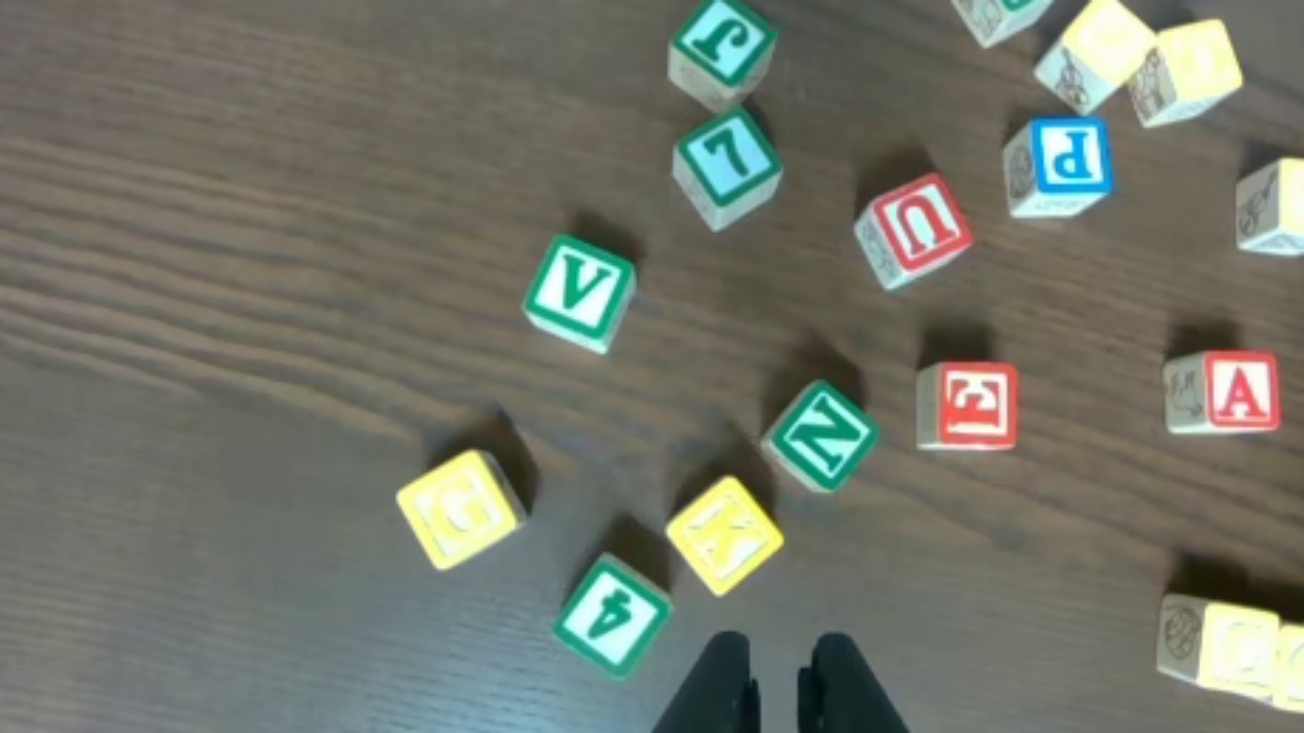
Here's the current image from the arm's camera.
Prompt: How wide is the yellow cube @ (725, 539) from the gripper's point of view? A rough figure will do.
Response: 30 mm.

